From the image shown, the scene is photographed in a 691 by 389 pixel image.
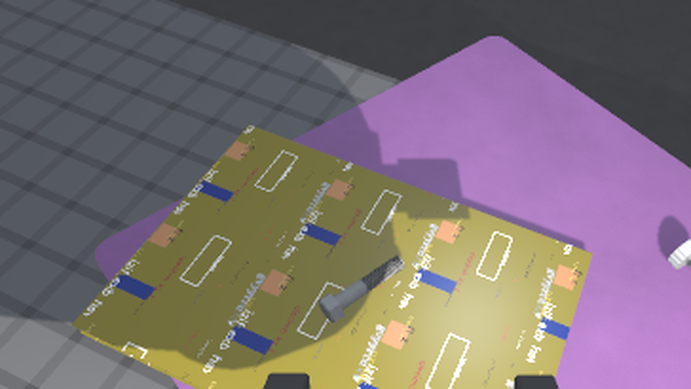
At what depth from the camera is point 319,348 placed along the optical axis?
246mm

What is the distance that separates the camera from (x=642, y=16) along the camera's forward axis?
180.3 cm

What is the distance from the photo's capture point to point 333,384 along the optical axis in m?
0.234

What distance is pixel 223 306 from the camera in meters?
0.263

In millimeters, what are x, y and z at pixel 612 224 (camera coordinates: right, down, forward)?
(154, 17, 289)

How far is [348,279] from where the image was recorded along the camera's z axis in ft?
0.878

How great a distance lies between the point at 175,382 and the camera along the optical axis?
25.1 centimetres

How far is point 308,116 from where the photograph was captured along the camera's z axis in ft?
1.174

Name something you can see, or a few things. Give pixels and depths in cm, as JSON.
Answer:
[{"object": "bolt", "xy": [357, 289], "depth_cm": 25.3}, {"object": "book", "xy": [388, 350], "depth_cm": 24.2}]

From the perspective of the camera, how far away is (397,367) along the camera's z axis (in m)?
0.237
